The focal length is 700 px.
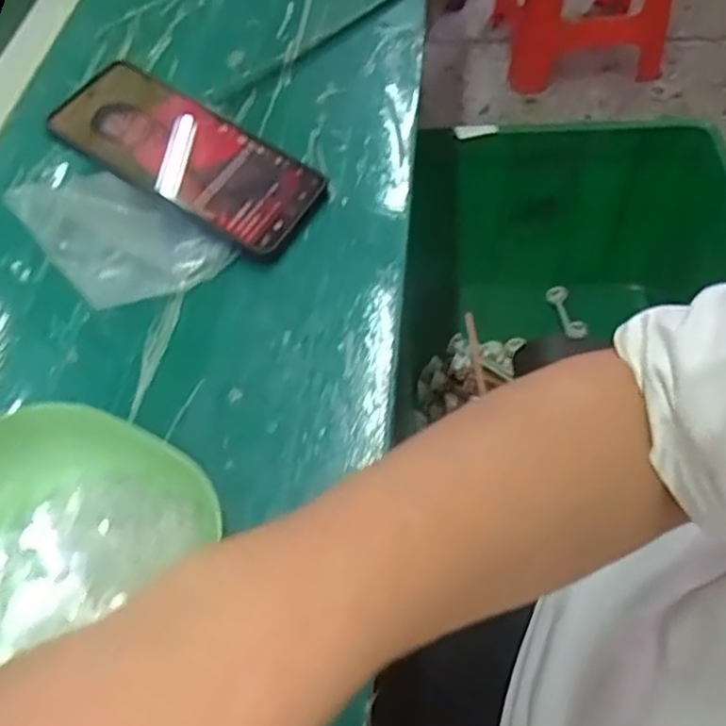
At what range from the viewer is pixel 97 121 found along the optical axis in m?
0.434

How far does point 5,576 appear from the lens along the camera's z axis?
0.313 metres

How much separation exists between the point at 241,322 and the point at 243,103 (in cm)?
21.4

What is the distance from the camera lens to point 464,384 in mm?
1175

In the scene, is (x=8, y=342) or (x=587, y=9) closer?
(x=8, y=342)

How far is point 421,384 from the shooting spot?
1.180 meters

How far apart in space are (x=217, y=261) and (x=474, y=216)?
2.767ft

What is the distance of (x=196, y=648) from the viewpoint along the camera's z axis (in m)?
0.163

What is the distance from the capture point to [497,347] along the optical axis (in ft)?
4.068

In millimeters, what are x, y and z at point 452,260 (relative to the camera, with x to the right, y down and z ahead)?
(162, -186, 1271)

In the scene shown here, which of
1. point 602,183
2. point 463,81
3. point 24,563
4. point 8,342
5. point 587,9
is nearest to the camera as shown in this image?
point 24,563

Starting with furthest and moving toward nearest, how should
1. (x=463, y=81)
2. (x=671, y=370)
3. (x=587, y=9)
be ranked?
(x=587, y=9) > (x=463, y=81) > (x=671, y=370)

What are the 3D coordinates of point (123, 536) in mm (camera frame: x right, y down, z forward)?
(-108, 78, 316)

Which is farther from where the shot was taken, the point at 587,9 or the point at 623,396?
the point at 587,9

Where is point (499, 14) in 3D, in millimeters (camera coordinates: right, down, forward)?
(384, -982, 1974)

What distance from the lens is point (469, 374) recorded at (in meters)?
1.170

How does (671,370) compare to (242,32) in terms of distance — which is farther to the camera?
(242,32)

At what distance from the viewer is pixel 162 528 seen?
31.5 cm

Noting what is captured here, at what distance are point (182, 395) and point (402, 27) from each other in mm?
370

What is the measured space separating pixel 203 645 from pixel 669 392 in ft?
0.583

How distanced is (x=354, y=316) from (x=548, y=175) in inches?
32.94

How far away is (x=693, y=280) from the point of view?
4.206 feet

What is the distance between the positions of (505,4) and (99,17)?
160.9 centimetres
